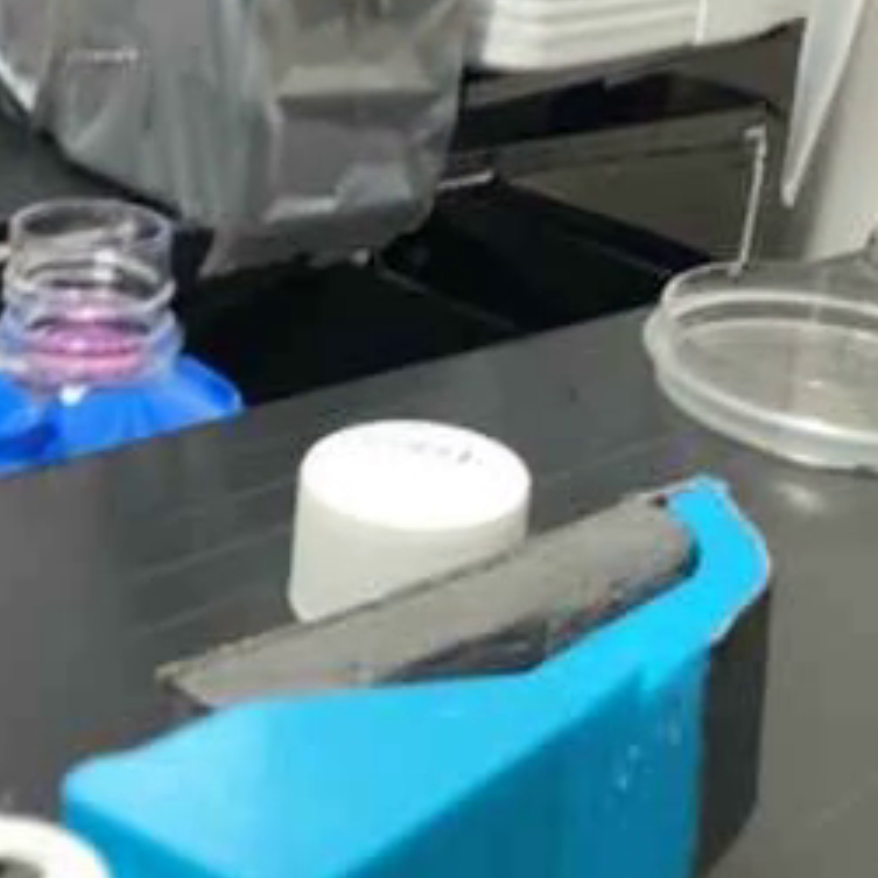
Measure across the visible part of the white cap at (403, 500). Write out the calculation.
True size ≈ 4.1 cm
Edge pixels: (290, 537), (523, 461)
Apparent size = sqrt((523 - 290)^2 + (537 - 461)^2) = 245 px
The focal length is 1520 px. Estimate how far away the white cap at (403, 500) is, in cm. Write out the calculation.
Distance = focal length * true size / apparent size = 1520 * 4.1 / 245 = 25.4 cm
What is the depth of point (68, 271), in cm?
32.8
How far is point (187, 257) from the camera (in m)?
0.44
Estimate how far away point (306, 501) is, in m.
0.25
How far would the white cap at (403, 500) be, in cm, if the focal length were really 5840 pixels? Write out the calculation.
Distance = focal length * true size / apparent size = 5840 * 4.1 / 245 = 97.7 cm
